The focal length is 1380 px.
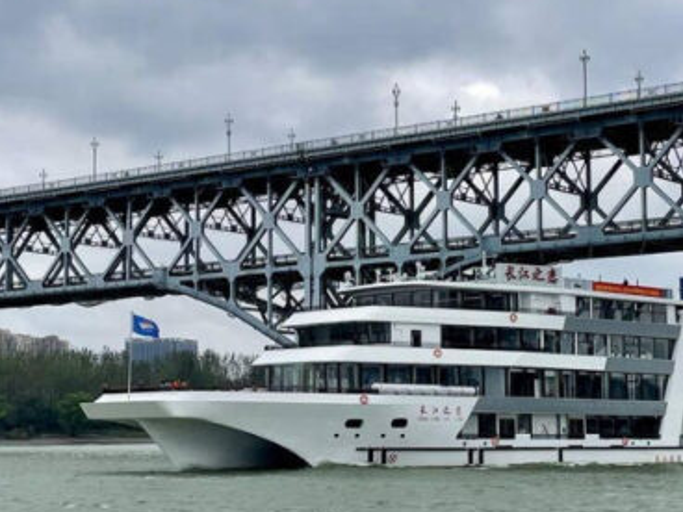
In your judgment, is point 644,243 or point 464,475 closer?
point 464,475

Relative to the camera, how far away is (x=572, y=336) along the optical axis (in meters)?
61.6

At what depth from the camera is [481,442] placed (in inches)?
2252

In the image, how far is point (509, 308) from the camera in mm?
60105

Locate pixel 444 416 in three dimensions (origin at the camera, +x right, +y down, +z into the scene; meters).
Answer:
(4.19, 6.53, 55.87)

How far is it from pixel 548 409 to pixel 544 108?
891 inches

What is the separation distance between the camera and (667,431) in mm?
64254

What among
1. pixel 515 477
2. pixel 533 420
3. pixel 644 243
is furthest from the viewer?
pixel 644 243

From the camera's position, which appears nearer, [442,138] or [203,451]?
[203,451]

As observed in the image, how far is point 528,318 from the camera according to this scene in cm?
5978

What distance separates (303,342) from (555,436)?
39.4ft

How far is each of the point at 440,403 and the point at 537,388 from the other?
598 centimetres

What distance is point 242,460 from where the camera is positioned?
5516cm

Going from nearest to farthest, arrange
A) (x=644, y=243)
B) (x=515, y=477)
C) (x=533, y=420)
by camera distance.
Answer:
(x=515, y=477)
(x=533, y=420)
(x=644, y=243)

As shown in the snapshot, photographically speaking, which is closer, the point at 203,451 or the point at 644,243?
the point at 203,451

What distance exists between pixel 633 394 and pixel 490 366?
9.18 metres

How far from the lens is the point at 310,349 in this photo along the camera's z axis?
184 ft

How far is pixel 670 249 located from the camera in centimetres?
7447

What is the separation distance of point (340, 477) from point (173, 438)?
32.0 feet

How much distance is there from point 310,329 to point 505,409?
896 cm

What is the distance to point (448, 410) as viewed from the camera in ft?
184

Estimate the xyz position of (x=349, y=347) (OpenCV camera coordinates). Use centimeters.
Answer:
(34, 367, 5487)

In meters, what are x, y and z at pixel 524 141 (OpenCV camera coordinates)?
(10.49, -6.54, 78.72)
